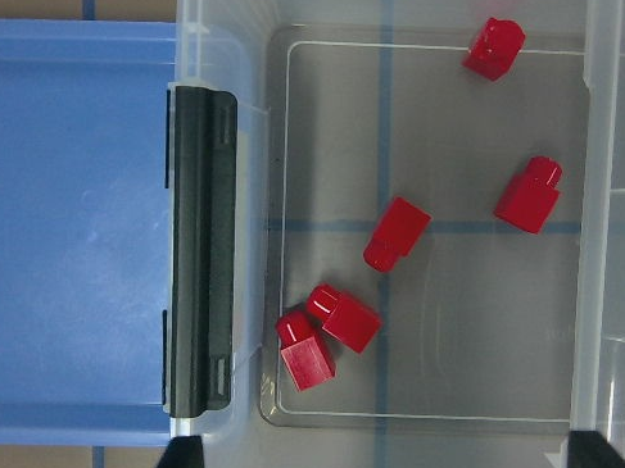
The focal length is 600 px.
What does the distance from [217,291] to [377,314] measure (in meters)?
0.20

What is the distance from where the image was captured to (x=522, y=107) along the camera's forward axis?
1.552ft

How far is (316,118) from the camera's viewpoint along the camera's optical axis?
48.0 cm

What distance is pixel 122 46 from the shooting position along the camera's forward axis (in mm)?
460

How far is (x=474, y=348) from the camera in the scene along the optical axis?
1.612 feet

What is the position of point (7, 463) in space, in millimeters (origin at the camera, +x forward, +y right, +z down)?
(515, -259, 195)

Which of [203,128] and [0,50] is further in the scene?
[0,50]

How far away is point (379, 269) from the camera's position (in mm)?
457

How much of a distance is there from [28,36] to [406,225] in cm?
31.9

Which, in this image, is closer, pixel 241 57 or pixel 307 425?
pixel 241 57

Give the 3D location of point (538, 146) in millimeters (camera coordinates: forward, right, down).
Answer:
(475, 183, -71)

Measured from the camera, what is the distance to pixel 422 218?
0.45m

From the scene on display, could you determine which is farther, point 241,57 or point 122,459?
point 122,459

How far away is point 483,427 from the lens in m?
0.50

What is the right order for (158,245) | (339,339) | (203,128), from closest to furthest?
1. (203,128)
2. (339,339)
3. (158,245)

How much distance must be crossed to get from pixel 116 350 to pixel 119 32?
0.25 m

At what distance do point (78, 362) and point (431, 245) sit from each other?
0.31 meters

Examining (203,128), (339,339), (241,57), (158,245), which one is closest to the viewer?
(203,128)

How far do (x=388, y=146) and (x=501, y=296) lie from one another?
0.15 meters

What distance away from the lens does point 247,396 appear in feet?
1.55

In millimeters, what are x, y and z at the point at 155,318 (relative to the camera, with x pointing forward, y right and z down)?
(498, -129, 70)

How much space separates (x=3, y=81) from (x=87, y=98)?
0.07 meters

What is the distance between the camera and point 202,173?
0.32 meters
